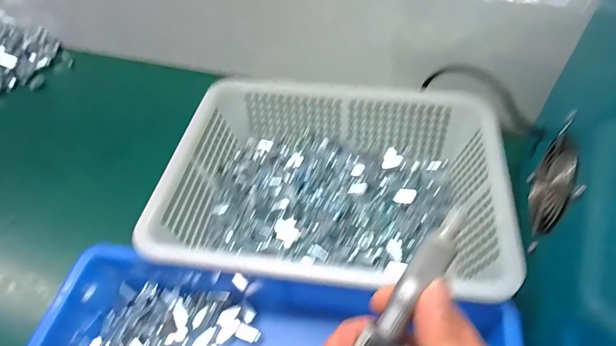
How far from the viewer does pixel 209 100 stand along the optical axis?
42.8 centimetres

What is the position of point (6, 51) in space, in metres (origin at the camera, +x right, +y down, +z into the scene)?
(-0.476, -0.192, 0.624)

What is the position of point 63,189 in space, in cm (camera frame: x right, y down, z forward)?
(-41.9, 3.0, 66.2)

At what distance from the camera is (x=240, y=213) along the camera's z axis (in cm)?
39.4

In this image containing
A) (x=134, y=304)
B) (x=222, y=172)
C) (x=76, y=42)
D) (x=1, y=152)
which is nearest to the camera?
(x=134, y=304)

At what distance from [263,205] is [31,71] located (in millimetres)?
493

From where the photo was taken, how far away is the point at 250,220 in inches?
15.24

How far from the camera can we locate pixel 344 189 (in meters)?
0.406

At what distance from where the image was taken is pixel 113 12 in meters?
0.634

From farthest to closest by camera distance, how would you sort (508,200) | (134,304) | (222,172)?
(222,172) > (134,304) > (508,200)

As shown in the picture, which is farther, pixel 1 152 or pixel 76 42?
pixel 76 42

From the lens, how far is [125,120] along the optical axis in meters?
0.674

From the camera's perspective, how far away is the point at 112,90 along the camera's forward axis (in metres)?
0.659

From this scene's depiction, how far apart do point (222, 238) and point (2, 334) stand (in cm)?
21.9

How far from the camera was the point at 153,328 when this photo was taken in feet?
1.109

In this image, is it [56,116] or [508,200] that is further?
[56,116]

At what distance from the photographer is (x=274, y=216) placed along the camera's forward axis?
1.272 feet

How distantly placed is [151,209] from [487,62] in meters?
0.489

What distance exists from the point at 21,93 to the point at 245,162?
0.421 meters

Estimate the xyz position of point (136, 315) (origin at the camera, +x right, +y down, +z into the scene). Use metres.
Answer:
(-0.157, 0.131, 0.346)

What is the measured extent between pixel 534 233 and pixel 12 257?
802 mm

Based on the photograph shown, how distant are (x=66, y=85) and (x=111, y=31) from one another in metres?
0.114

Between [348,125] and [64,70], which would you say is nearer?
[348,125]
